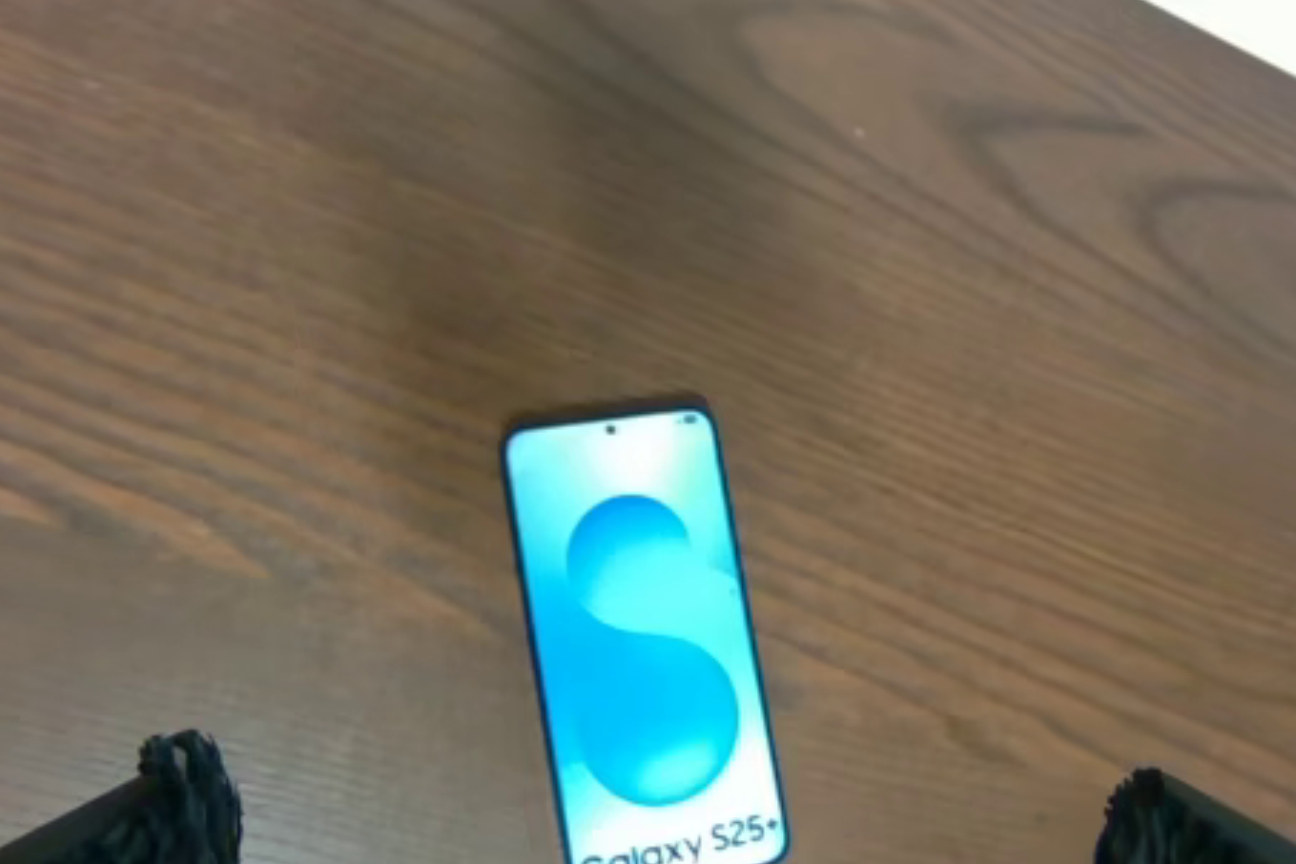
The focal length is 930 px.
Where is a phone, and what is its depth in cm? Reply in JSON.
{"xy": [613, 467], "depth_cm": 31.2}
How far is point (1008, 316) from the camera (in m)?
0.379
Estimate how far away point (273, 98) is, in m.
0.306
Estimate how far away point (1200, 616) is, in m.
0.387
